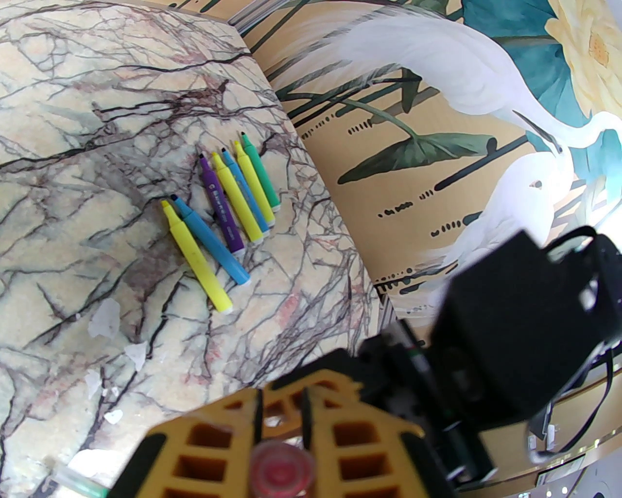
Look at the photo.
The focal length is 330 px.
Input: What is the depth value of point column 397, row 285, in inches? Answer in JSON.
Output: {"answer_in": 28.8}
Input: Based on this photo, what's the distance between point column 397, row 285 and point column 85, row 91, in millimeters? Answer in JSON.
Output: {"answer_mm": 718}
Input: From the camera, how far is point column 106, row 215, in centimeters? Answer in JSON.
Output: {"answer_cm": 24.0}
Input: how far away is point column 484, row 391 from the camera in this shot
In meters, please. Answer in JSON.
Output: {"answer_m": 0.063}
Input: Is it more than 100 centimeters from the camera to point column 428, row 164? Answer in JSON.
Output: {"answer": false}
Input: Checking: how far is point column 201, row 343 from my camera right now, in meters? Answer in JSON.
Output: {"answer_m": 0.279}
